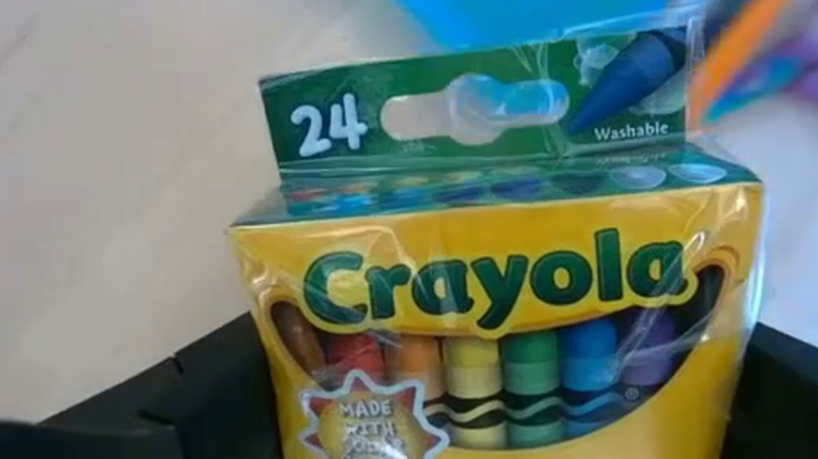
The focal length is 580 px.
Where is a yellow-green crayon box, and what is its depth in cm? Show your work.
Pixel: (497, 248)
Opposite edges: (261, 334), (757, 273)
Size in pixels = sqrt((757 - 261)**2 + (334 - 273)**2) = 500 px
Real size ~ 6.5 cm
Distance from the camera = focal length * real size / size in pixels = 580 * 6.5 / 500 = 7.5 cm
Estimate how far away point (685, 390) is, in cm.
7.5
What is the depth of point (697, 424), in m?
0.08
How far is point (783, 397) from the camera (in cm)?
7.6
